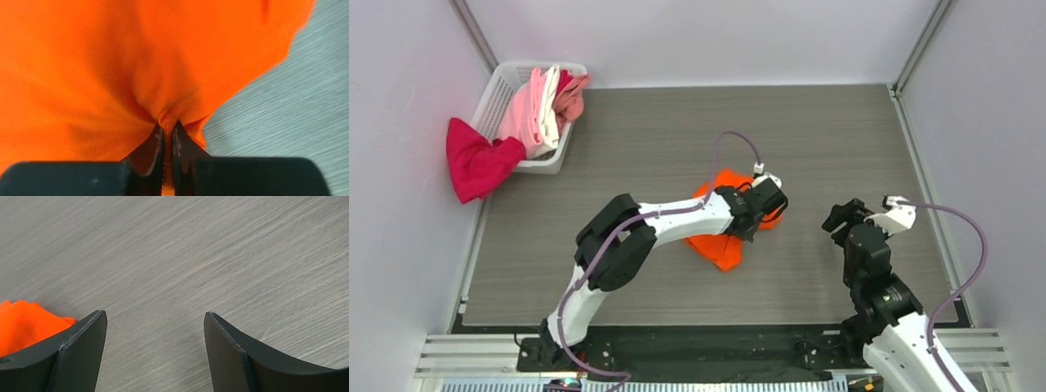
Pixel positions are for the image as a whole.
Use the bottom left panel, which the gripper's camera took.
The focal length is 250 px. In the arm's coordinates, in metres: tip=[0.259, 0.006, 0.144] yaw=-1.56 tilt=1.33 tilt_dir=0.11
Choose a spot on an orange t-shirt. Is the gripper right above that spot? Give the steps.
Orange t-shirt: pixel (14, 328)
Spot straight below the gripper: (205, 356)
Error right in the picture ≈ -0.220 m
Error up in the picture ≈ 0.038 m
Picture right, in the arm's axes = (cos(yaw), sin(yaw)) = (cos(-1.56), sin(-1.56)) = (0.011, -1.000)
Picture up, in the arm's axes = (-sin(yaw), cos(yaw)) = (1.000, 0.011)
Move = error right × picture right + error up × picture up = -0.220 × (0.011, -1.000) + 0.038 × (1.000, 0.011) = (0.036, 0.220) m
New position = tip + move = (0.259, 0.006) + (0.036, 0.220) = (0.295, 0.226) m
Length of the move = √(0.036² + 0.220²) = 0.223 m
Lined up (within 0.02 m)? 0.223 ≥ 0.02, so no
